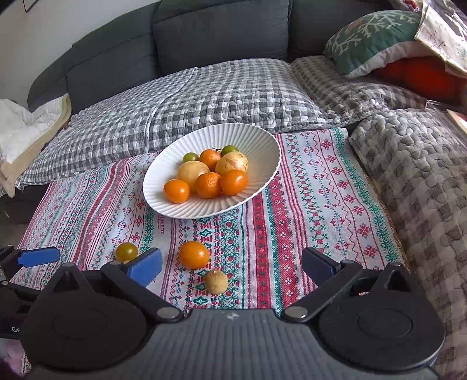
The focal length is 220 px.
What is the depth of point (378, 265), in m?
0.188
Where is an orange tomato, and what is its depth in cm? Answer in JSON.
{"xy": [193, 254], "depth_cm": 23.7}
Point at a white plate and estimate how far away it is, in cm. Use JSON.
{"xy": [174, 210], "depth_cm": 27.4}
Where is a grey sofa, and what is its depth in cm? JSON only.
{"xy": [204, 35], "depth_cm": 66.8}
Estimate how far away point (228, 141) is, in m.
0.373
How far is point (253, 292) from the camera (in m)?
0.213
